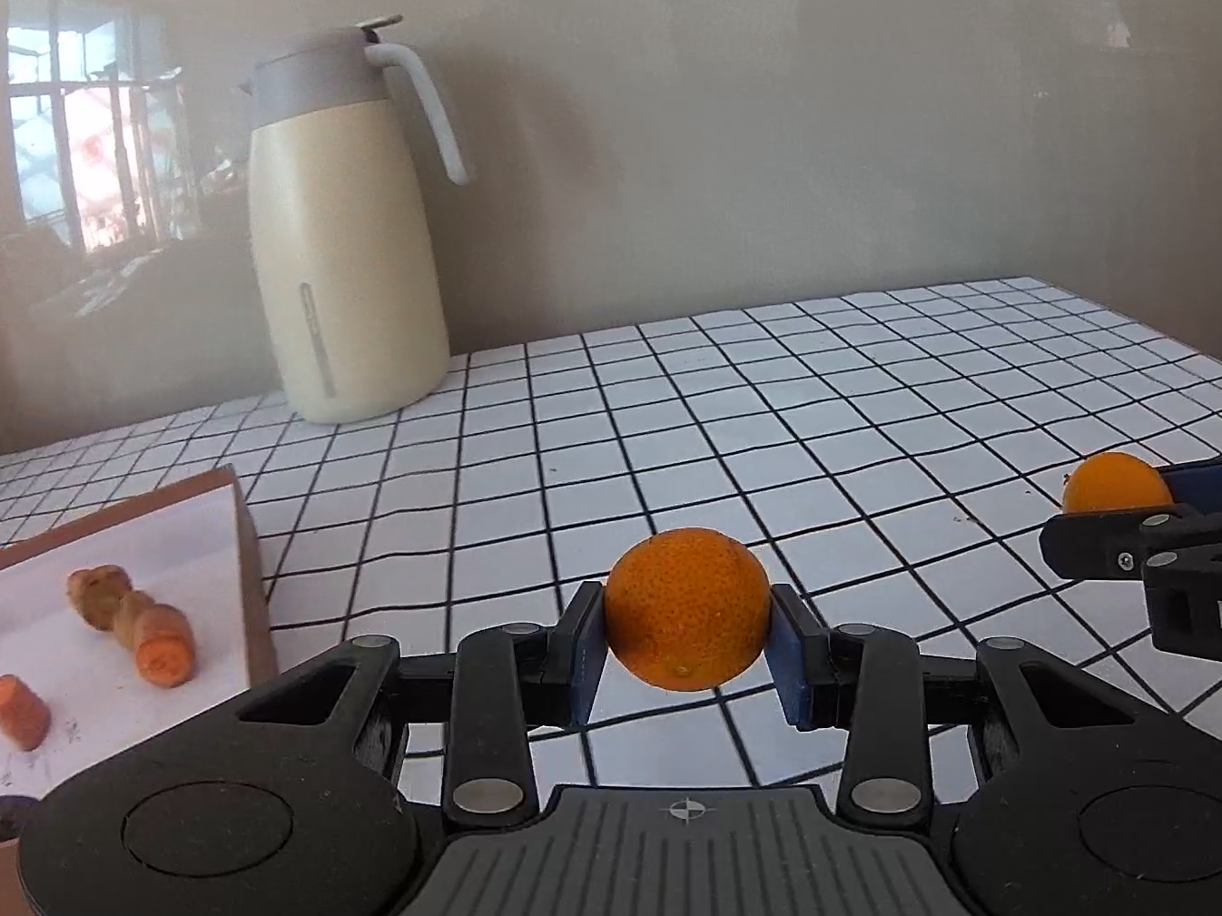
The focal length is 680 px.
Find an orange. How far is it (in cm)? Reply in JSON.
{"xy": [685, 602], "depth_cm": 13.3}
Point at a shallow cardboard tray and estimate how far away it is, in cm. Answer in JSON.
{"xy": [186, 545], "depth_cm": 28.6}
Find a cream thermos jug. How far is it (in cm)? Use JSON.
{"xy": [337, 217], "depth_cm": 38.1}
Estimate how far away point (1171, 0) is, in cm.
57.9
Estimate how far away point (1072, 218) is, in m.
0.67
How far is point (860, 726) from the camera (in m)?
0.07
